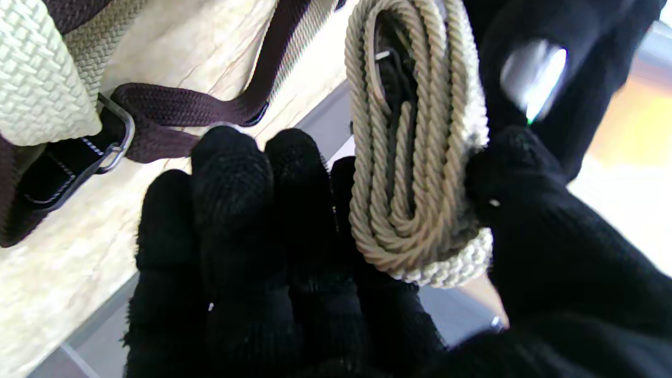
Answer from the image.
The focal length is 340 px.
In this image, the depth of the surface at (x=35, y=8) is roughly eleven centimetres.
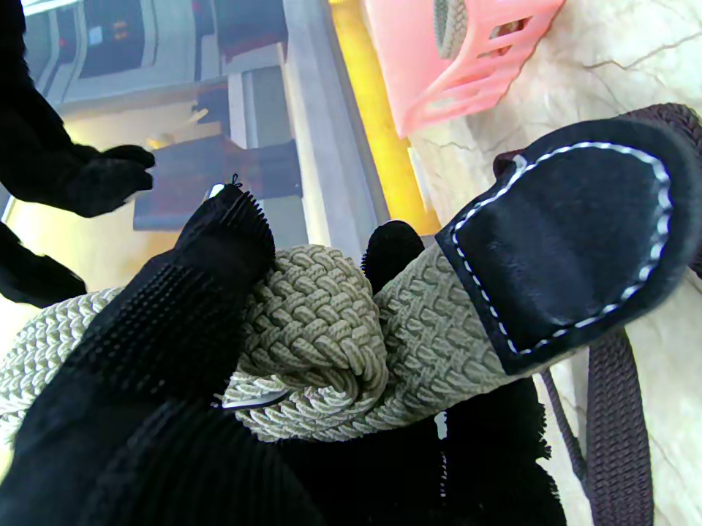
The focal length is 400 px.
In this image, the depth of the beige belt at (x=311, y=343) is roughly nine centimetres.
